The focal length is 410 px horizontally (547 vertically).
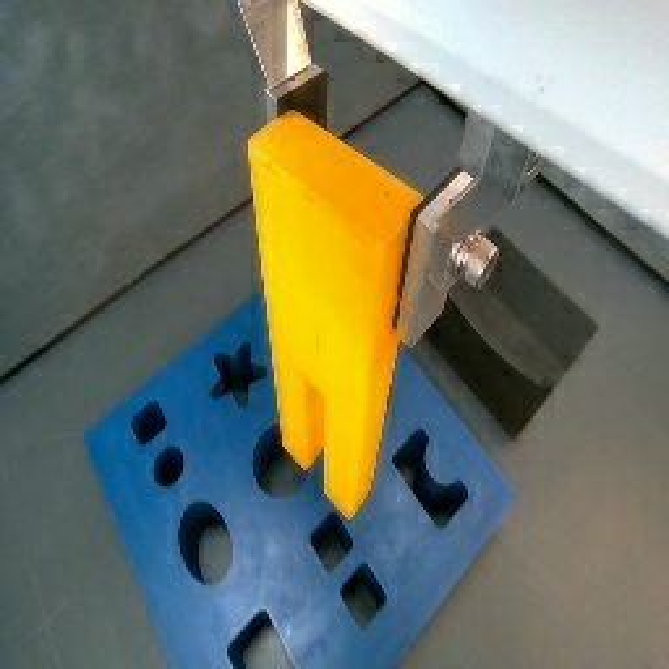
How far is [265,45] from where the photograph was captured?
123mm

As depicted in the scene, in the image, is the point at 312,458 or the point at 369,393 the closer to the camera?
the point at 369,393

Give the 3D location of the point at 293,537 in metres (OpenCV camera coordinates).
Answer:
(-0.022, 0.101, 0.276)

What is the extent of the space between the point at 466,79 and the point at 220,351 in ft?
0.940

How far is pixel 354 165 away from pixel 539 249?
1.289 ft

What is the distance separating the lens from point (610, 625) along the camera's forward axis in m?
0.296

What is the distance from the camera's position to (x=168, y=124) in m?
0.417

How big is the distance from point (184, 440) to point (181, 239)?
0.196m

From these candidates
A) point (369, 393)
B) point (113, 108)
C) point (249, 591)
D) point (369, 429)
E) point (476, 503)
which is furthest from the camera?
point (113, 108)

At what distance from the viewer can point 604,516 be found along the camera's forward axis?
0.328 m

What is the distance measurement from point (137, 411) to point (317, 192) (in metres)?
0.254

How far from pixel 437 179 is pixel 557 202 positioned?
0.139 metres

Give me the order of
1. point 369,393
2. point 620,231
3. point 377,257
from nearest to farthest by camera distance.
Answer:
point 377,257, point 369,393, point 620,231

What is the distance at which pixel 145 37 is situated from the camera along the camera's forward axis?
39.9cm

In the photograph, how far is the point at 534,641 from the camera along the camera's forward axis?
29.2 centimetres

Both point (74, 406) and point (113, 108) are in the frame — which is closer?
point (74, 406)

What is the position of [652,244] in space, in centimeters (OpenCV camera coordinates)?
(33.8, -7.3, 42.1)

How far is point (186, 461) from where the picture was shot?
0.976 ft

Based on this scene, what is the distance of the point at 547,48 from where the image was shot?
2.56 inches

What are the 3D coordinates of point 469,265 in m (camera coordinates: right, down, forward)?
(0.038, -0.014, 0.109)

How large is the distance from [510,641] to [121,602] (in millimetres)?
287

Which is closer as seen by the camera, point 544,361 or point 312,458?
point 312,458

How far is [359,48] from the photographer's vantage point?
0.505 metres
